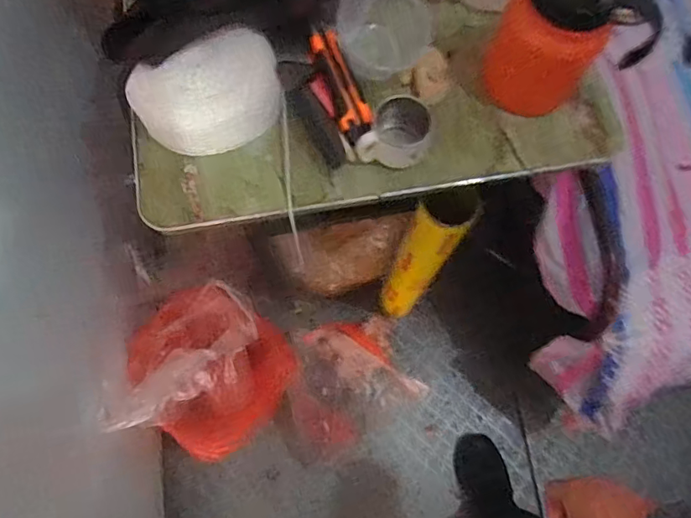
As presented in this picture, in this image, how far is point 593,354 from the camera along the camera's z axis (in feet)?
2.73

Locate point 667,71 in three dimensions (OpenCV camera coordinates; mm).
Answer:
(573, -333, 912)

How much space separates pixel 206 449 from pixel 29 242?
1.682 ft

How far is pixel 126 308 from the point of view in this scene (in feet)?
3.17

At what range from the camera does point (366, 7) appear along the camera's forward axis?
63.4cm

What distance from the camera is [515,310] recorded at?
122.6 centimetres

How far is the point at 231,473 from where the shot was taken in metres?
1.17

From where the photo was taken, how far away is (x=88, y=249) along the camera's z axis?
2.861 feet

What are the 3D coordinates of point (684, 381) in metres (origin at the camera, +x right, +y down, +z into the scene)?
(0.555, 0.201, 0.840)

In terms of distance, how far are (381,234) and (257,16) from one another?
484 mm

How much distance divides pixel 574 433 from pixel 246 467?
760 mm

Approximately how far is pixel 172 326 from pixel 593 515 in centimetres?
77.7

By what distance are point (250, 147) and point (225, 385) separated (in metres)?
0.52

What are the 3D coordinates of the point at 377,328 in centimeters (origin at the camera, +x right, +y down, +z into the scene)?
(7.8, 16.7, 123.9)

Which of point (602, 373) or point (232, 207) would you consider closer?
point (232, 207)

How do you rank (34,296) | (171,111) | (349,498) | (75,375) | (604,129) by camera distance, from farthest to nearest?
1. (349,498)
2. (75,375)
3. (34,296)
4. (604,129)
5. (171,111)

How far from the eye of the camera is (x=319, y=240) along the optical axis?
3.102 ft

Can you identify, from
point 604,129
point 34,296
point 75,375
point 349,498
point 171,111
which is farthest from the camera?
point 349,498

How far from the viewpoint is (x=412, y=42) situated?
2.174 feet

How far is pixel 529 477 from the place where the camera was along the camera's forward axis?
115.4cm

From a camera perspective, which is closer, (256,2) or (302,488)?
(256,2)

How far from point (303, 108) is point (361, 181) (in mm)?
110
